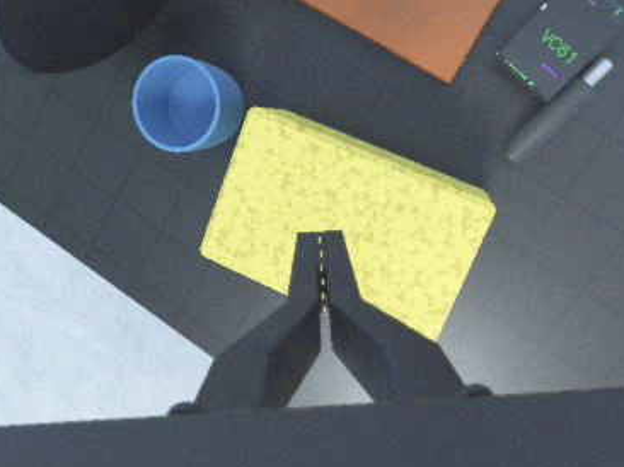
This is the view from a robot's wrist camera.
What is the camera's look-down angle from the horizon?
72°
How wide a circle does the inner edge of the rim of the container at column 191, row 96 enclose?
0.032 metres
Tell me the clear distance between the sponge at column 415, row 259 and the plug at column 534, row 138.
0.014 metres
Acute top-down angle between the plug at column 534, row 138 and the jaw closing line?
44°
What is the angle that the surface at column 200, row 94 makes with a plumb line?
90°
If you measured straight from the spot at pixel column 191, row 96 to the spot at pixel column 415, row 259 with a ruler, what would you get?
0.114 metres
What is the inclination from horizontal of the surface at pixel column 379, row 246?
0°
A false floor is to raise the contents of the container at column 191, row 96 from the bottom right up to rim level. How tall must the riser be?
0.022 metres
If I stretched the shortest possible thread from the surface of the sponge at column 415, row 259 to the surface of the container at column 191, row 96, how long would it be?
0.014 metres
